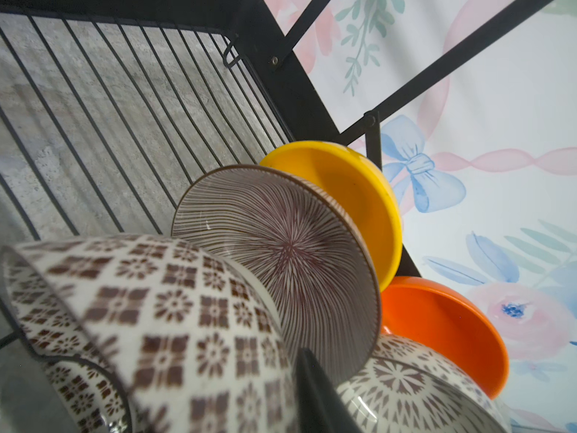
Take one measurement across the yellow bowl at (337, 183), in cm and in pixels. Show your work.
Physical span ≈ 8.5 cm
Edge pixels: (295, 141), (401, 252)
Apparent span = sqrt((401 - 295)^2 + (252 - 141)^2) = 153 px
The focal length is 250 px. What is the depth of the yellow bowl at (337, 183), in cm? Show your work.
Depth = focal length * physical span / apparent span = 250 * 8.5 / 153 = 13.9 cm
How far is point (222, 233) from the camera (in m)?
0.159
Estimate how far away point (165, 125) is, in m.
0.201
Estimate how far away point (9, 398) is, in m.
0.108
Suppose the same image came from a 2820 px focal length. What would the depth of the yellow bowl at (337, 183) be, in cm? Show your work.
Depth = focal length * physical span / apparent span = 2820 * 8.5 / 153 = 156.7 cm
